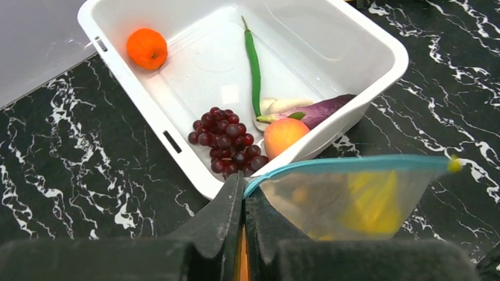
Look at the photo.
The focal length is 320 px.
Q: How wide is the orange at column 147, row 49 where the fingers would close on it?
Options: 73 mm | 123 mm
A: 73 mm
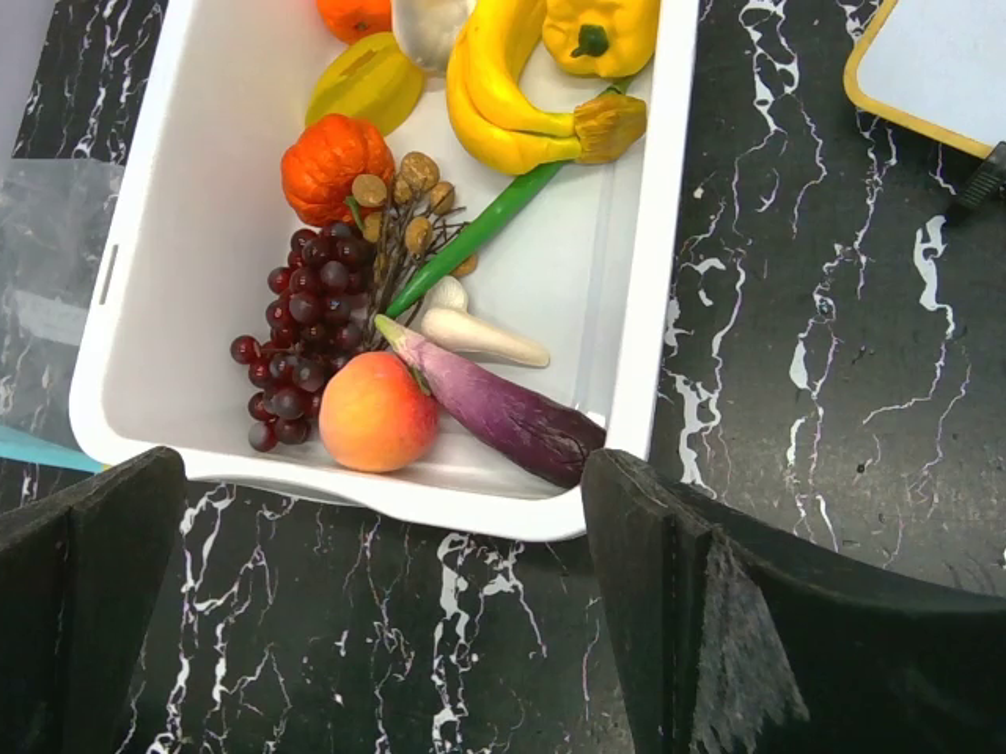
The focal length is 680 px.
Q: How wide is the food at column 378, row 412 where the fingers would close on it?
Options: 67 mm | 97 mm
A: 67 mm
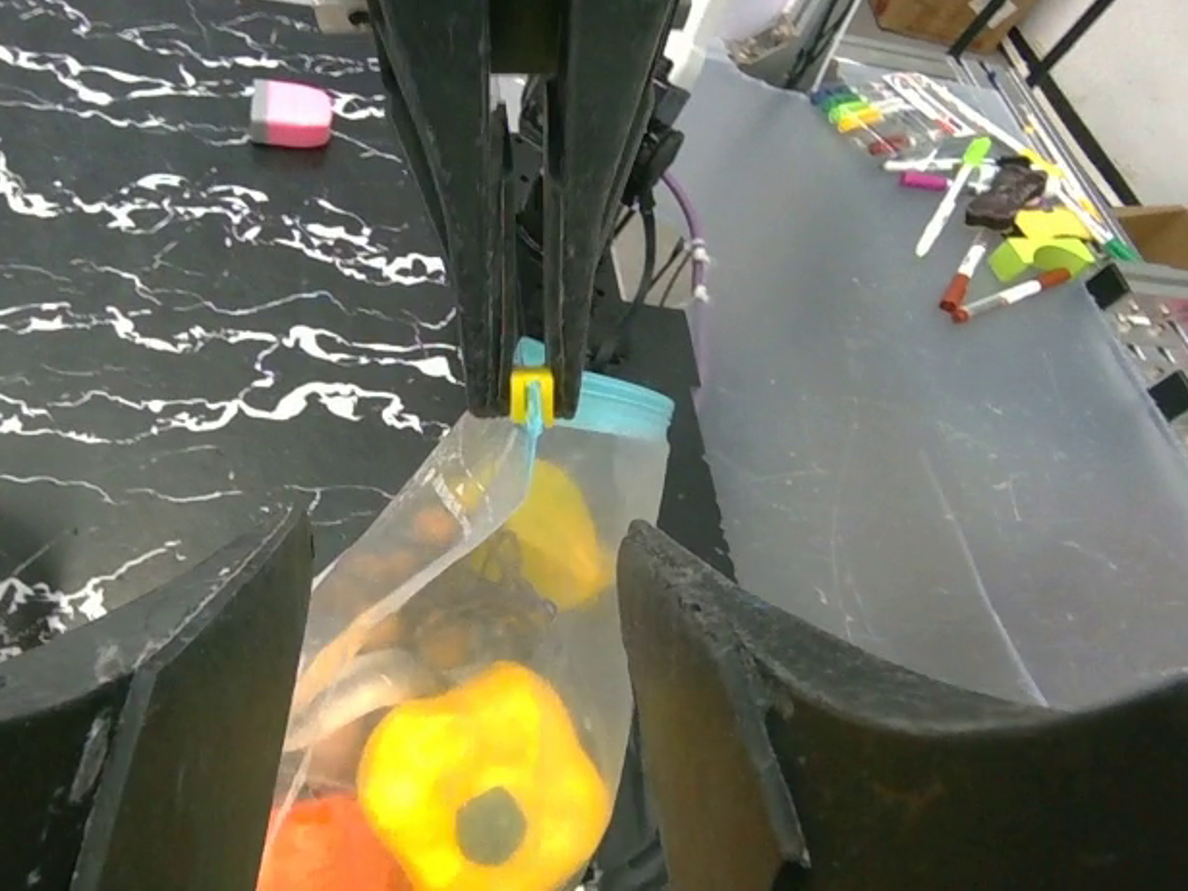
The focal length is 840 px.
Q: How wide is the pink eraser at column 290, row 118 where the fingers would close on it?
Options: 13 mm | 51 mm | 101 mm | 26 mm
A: 51 mm
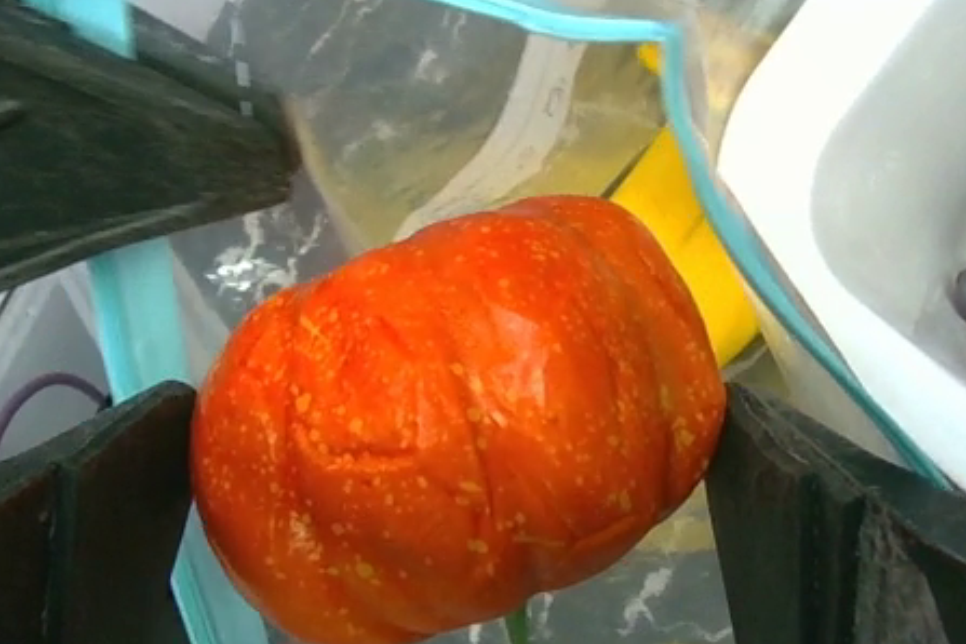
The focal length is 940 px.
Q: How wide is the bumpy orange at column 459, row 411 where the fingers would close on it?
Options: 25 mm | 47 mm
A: 47 mm
